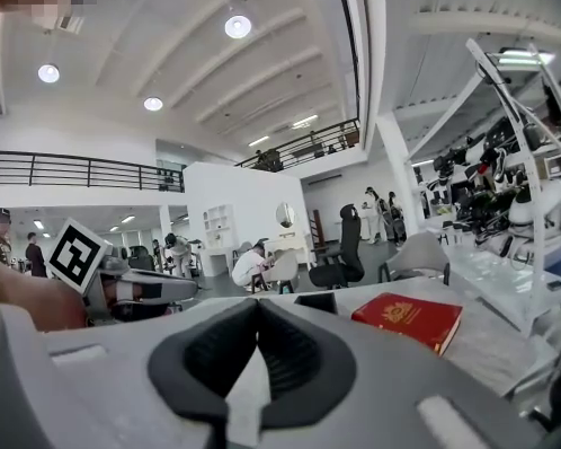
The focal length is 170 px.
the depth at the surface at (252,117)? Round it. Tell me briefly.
I'd estimate 6.9m.

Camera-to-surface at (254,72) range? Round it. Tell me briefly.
Roughly 4.7m.

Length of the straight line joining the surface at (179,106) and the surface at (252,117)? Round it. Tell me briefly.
~3.3m

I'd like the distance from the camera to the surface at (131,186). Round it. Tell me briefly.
Around 3.9m.

